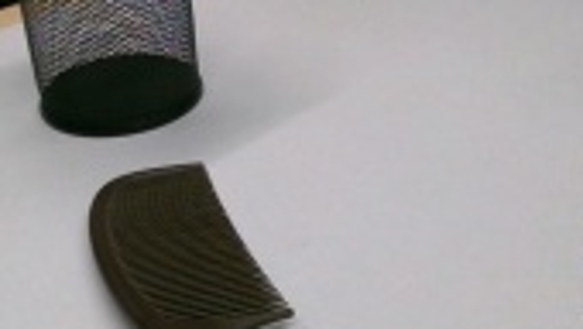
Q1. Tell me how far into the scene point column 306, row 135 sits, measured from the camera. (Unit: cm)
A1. 33.6 cm.

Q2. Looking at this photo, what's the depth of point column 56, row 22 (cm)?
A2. Roughly 31.3 cm.

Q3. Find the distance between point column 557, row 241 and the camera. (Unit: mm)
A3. 270 mm from the camera.

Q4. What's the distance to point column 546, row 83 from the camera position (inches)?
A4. Roughly 14.7 in.

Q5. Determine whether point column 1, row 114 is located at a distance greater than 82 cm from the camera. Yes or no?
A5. No.

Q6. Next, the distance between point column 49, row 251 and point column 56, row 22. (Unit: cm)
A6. Around 10.7 cm, point to point.

